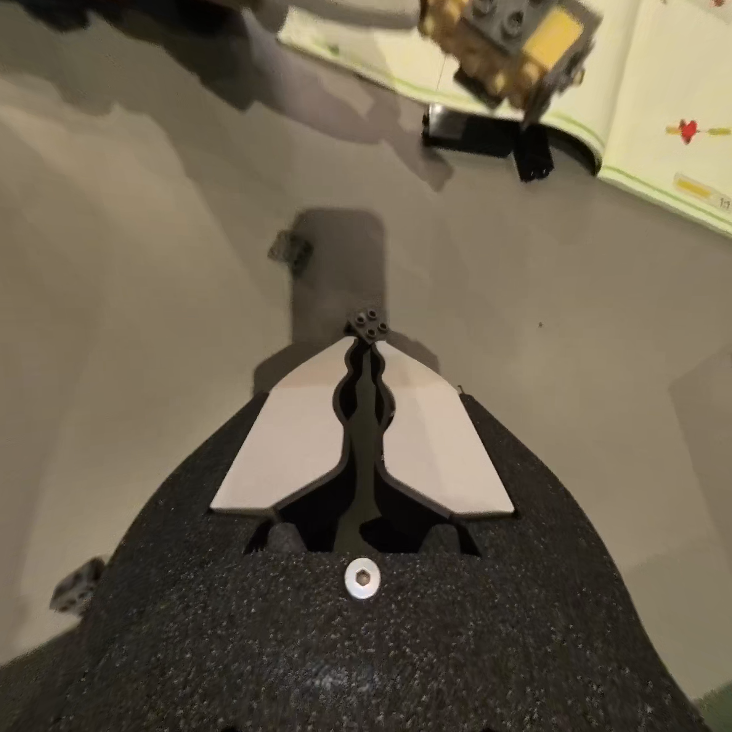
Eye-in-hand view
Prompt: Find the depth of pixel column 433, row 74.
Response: Approximately 16.6 centimetres.

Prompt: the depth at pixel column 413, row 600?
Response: 4.7 centimetres from the camera.

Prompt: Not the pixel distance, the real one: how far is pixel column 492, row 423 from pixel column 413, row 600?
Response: It's about 5.2 centimetres.

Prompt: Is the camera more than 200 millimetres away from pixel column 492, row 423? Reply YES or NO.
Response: NO

